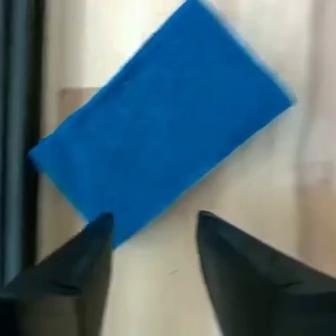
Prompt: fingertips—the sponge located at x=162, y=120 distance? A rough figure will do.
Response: Around 0.04m.

